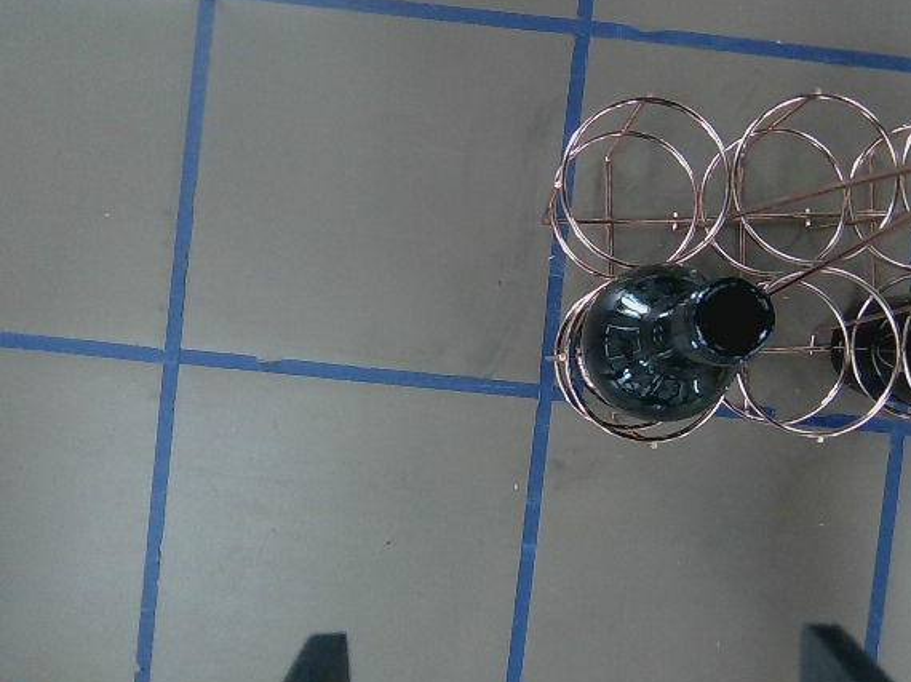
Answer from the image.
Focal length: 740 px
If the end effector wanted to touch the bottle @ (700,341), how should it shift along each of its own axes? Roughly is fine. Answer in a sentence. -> Go 46 millimetres right, 62 millimetres up and 77 millimetres forward.
